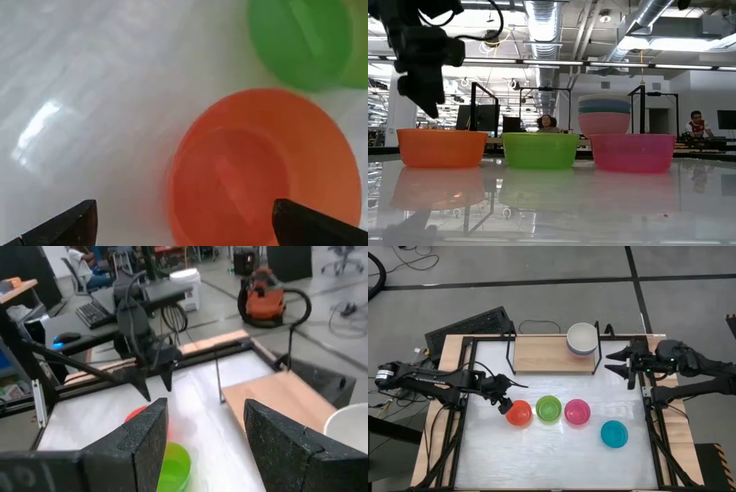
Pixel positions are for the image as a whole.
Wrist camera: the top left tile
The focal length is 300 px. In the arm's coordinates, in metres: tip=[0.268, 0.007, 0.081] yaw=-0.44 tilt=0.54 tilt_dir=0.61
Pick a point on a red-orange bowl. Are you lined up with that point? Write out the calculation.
Red-orange bowl: pixel (262, 192)
Where the gripper would land: (138, 205)
Offset right in the picture ~ 0.085 m
Offset up in the picture ~ 0.008 m
Picture right, in the arm's axes = (cos(yaw), sin(yaw)) = (cos(-0.44), sin(-0.44)) = (0.905, -0.426)
Picture up, in the arm's axes = (-sin(yaw), cos(yaw)) = (0.426, 0.905)
Move = offset right * picture right + offset up * picture up = 0.085 * (0.905, -0.426) + 0.008 * (0.426, 0.905) = (0.080, -0.029) m
Goal = tip + move = (0.268, 0.007) + (0.080, -0.029) = (0.348, -0.022) m
Length of the move = sqrt(0.080**2 + (-0.029)**2) = 0.085 m
Lined up (within 0.02 m)? 0.085 >= 0.02, so no
